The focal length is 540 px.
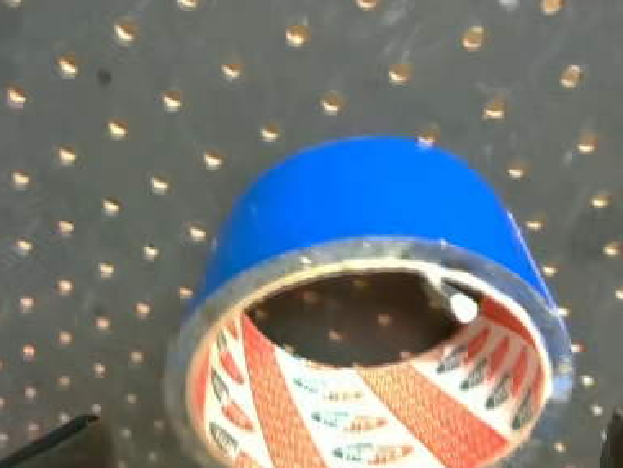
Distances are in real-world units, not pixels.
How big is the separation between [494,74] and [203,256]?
0.318ft

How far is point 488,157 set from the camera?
5.30 inches

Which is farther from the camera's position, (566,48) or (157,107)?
(157,107)

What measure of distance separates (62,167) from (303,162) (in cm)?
7.0

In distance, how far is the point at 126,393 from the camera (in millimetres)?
211

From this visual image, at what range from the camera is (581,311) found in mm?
160

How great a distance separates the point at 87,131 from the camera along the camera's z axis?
0.146 m

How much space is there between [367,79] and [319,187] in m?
0.031

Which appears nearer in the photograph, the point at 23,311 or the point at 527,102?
the point at 527,102

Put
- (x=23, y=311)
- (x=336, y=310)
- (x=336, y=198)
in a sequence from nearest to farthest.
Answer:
(x=336, y=198) < (x=336, y=310) < (x=23, y=311)

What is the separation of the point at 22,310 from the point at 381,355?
123 millimetres

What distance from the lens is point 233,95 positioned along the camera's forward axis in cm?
13.5

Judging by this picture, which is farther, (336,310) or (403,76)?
(336,310)

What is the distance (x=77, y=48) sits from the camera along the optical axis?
0.134 m

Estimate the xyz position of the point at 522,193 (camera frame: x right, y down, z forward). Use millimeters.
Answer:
(56, -11, 139)

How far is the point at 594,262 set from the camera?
14.9 cm

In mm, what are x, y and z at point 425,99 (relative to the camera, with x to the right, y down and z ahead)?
(28, -32, 128)

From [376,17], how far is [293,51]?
0.068 ft

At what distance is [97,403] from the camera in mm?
216

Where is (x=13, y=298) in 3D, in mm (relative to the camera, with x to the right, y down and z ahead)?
(-98, 22, 186)

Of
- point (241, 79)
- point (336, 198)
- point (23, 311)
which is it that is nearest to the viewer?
point (336, 198)

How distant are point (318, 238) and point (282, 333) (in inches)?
3.20

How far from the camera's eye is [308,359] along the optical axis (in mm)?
180
